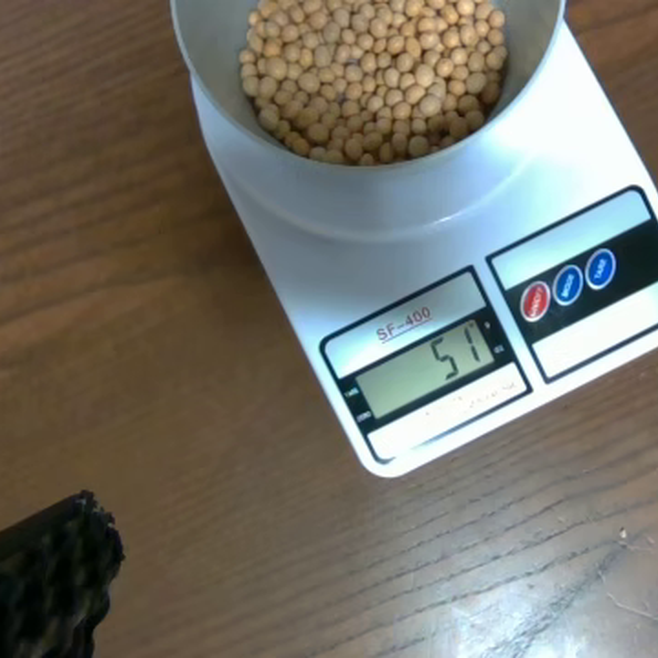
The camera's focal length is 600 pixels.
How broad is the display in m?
0.018 meters.

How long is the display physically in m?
0.051 meters.

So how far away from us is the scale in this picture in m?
0.231 meters.

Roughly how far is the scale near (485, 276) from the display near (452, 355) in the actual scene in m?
0.033 meters.

